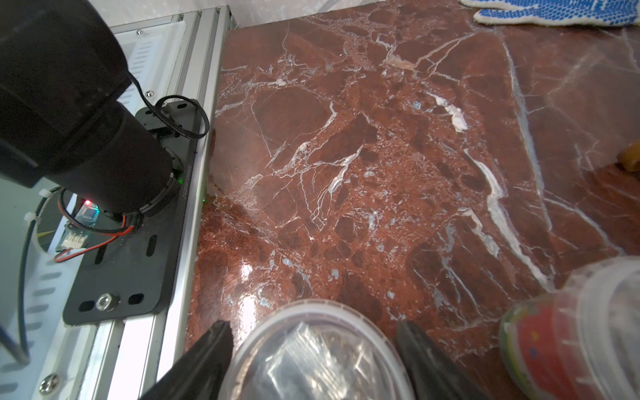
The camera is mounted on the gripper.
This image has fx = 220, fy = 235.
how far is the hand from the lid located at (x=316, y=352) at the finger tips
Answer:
11 millimeters
